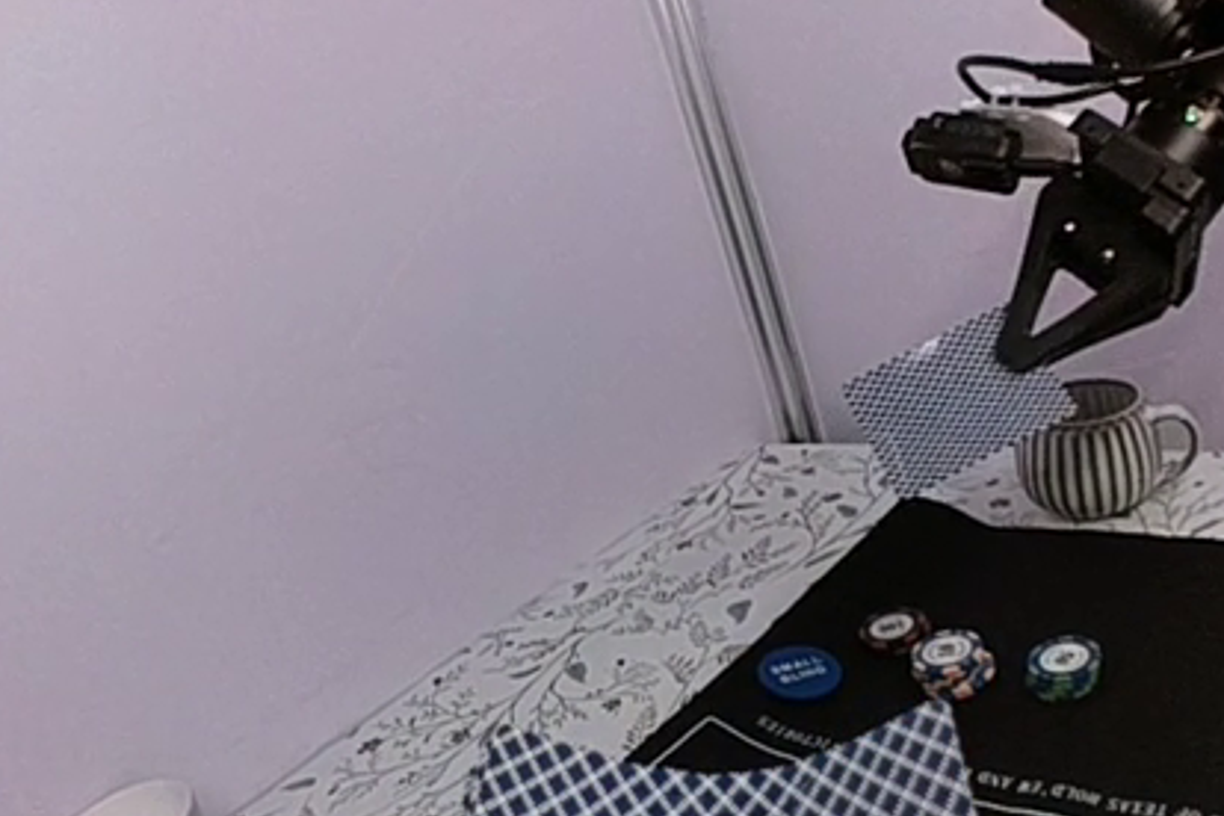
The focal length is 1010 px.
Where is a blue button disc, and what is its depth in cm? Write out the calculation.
Pixel: (799, 672)
Endpoints: (758, 674), (841, 674)
Span in the image = 841 - 758 = 83 px
Physical span ≈ 4.7 cm
Distance from the camera = focal length * physical span / span in the image = 1010 * 4.7 / 83 = 57.2 cm
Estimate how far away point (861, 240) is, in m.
0.879
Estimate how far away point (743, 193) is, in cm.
92.5
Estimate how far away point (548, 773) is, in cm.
11.9
